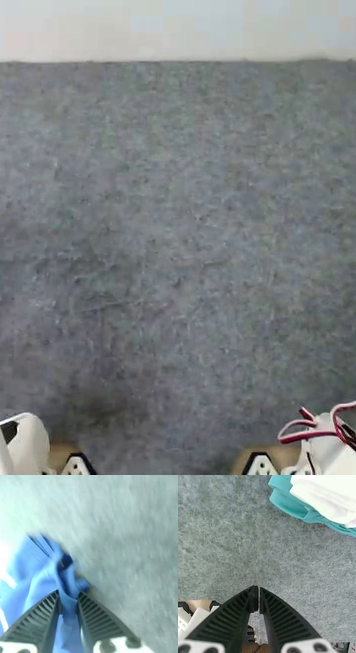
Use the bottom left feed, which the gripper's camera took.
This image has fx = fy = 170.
1. How much distance separates the camera from the surface at column 118, row 558? Answer in centimetres.
26.9 cm
2. Which is more close to camera, the surface at column 158, row 542 or the surface at column 27, row 518?
the surface at column 158, row 542
3. Please compare the surface at column 132, row 619 and the surface at column 73, row 485 and say which is nearer to the camera.
the surface at column 132, row 619
4. distance camera the surface at column 159, row 515
Answer in centimetres.
26.2 cm
5. Give an estimate of the distance between the surface at column 159, row 515 and the surface at column 77, row 517. Answer in centimetres.
13.0 cm
6. distance from camera to the surface at column 77, row 517? Answer in centimetres.
29.2 cm
